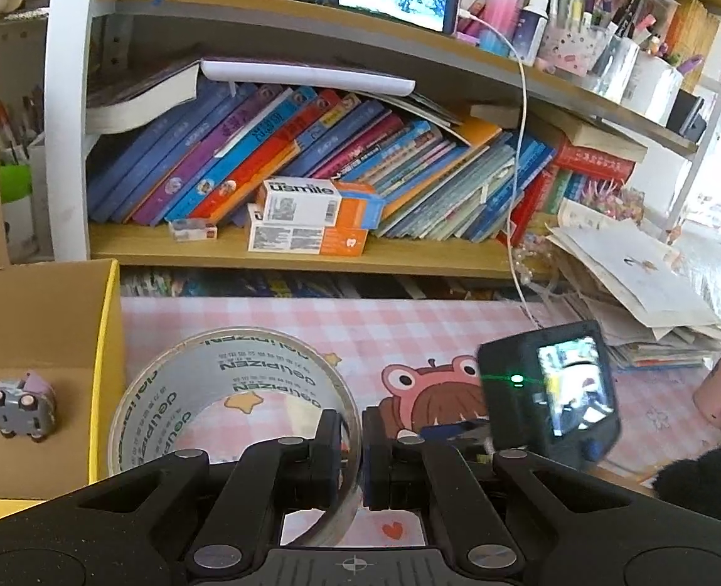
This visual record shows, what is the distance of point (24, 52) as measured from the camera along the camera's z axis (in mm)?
482

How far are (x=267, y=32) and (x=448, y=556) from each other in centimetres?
69.0

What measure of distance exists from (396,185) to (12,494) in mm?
555

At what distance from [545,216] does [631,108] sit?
0.785ft

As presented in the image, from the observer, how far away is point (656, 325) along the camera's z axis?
1.557 feet

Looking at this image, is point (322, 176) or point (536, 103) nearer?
point (322, 176)

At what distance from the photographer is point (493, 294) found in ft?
2.493

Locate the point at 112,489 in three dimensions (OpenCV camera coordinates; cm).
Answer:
(-4.6, 3.6, 7.2)

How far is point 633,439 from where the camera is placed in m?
0.478

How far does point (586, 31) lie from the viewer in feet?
1.572

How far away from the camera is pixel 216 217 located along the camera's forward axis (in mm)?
543

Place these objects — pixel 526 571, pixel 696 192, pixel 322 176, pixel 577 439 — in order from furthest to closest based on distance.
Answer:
pixel 696 192 → pixel 322 176 → pixel 577 439 → pixel 526 571

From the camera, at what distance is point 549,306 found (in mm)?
691

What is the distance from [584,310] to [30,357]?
0.729 m

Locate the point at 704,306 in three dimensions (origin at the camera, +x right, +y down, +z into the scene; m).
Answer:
(0.546, 0.017, 0.598)

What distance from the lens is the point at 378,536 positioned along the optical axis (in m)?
0.323

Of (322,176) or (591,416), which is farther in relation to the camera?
(322,176)

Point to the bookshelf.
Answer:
(293, 255)
